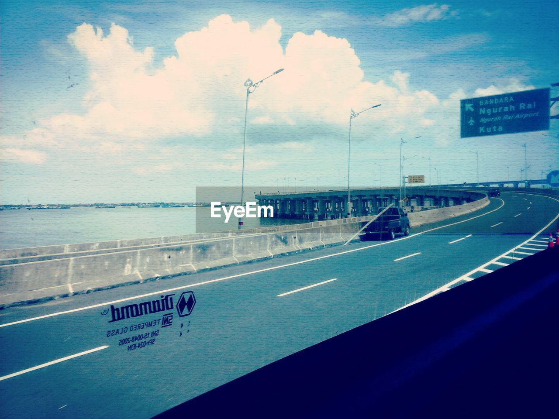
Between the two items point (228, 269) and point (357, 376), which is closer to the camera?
point (357, 376)

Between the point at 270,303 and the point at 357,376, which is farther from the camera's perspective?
the point at 270,303

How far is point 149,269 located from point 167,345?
6.55m

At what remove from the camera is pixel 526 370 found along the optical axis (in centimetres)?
171

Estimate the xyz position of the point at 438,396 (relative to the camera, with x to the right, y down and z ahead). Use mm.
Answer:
(595, 697, 1325)

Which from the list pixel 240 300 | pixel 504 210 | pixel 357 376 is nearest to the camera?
pixel 357 376

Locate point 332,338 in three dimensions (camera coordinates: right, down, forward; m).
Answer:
(0.29, 0.71, 1.94)

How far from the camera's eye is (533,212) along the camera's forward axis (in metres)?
35.9

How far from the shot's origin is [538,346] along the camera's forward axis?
2.05 metres

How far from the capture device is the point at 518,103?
10.5m

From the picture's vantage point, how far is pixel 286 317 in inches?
273

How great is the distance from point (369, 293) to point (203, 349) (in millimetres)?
5072

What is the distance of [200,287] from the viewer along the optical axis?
991cm

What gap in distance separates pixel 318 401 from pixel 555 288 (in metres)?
3.30

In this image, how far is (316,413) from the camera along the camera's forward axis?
47.4 inches

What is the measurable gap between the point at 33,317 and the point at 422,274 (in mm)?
10104

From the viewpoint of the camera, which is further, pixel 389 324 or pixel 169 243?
pixel 169 243

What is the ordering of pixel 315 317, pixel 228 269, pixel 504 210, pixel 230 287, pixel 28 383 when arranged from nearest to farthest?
pixel 28 383, pixel 315 317, pixel 230 287, pixel 228 269, pixel 504 210

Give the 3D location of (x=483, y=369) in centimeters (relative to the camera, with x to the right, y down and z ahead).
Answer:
(94, 74, 163)

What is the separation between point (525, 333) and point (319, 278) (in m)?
9.02

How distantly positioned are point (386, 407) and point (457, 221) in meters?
35.5

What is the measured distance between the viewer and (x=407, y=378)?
1.44 metres

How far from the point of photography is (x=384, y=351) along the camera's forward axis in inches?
67.4
